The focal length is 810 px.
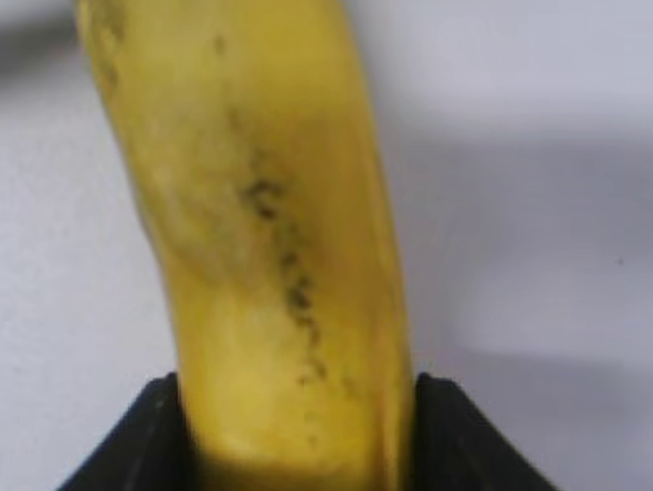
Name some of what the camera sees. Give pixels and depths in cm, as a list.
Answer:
- banana (263, 278): 9.5 cm

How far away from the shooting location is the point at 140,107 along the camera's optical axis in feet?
0.318

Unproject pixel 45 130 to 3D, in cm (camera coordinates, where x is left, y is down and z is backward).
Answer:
(4.6, -1.9, -13.3)

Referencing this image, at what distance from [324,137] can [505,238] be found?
0.190 feet

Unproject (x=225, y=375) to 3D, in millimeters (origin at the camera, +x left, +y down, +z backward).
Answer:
(12, 15, -97)

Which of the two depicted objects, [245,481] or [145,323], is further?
[145,323]

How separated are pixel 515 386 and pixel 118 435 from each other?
76mm

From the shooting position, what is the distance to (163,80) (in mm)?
96

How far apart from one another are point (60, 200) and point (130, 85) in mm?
44

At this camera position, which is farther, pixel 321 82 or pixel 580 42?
pixel 580 42

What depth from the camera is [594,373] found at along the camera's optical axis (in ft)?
0.484

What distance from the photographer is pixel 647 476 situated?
149 millimetres

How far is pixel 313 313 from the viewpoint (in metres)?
0.096

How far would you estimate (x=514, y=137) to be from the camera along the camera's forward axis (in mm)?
145

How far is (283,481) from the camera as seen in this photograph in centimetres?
9.5

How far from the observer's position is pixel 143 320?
136 millimetres

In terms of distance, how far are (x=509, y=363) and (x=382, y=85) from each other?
0.176 ft
